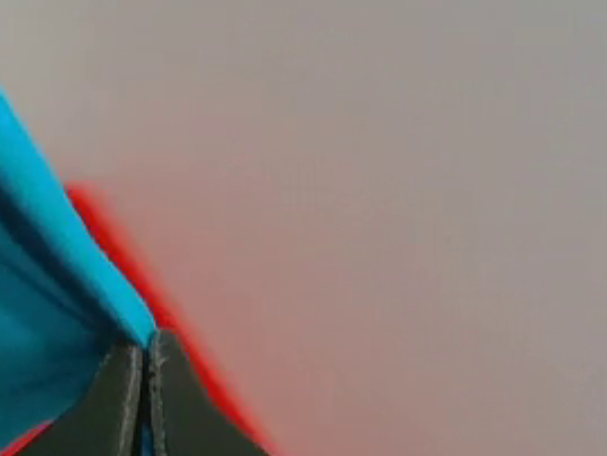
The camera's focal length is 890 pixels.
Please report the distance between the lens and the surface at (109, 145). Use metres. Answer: Roughly 0.569 metres
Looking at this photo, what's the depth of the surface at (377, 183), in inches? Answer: Roughly 20.4 inches
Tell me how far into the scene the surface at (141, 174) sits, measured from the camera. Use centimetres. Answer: Roughly 57.2 centimetres
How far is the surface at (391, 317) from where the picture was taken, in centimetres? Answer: Roughly 56.1 centimetres
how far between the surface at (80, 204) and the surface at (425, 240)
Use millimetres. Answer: Roughly 237 millimetres
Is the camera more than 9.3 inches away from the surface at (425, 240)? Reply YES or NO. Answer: YES
